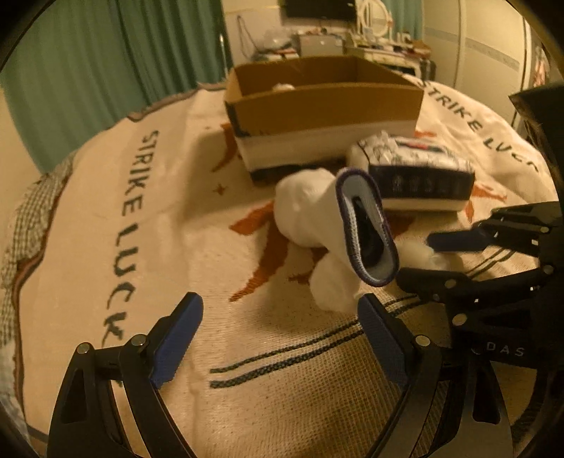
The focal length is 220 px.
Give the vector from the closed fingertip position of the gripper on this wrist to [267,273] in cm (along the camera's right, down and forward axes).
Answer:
(-1.0, -0.4, 5.3)

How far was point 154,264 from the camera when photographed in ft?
0.706

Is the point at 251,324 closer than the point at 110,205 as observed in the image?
Yes

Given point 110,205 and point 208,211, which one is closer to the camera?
point 208,211

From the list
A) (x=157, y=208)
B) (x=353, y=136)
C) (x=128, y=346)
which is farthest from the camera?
(x=157, y=208)

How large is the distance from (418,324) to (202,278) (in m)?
0.178

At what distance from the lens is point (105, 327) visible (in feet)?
0.534

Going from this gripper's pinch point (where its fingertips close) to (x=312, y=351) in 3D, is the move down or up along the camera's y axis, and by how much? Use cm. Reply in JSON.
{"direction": "down", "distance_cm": 3.5}

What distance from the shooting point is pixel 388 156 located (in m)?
0.148

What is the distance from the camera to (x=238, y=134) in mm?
191

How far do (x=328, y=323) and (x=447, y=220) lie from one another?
151 mm

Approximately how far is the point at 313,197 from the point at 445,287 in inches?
4.01

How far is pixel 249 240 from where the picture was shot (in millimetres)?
208

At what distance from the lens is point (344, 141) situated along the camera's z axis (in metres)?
0.207

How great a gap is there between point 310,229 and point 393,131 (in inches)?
6.54

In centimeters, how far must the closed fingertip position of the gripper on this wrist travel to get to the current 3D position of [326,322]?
4.0

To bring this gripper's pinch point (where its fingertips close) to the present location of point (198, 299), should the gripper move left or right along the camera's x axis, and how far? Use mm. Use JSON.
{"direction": "left", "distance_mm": 43}

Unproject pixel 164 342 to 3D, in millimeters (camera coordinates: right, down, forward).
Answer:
(-44, 40, 68)

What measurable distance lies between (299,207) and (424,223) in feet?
0.398

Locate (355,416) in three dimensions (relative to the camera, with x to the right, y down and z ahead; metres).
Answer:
(0.042, 0.098, 0.083)

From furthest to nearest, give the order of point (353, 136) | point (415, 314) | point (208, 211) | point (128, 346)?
point (208, 211) → point (353, 136) → point (415, 314) → point (128, 346)

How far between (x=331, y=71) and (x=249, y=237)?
0.314 metres

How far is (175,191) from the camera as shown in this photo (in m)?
0.274

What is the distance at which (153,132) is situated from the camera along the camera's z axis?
0.379m

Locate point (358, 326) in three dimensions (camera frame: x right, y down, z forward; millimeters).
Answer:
(49, 56, 121)

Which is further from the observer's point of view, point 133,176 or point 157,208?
point 133,176

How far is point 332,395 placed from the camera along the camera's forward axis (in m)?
0.095
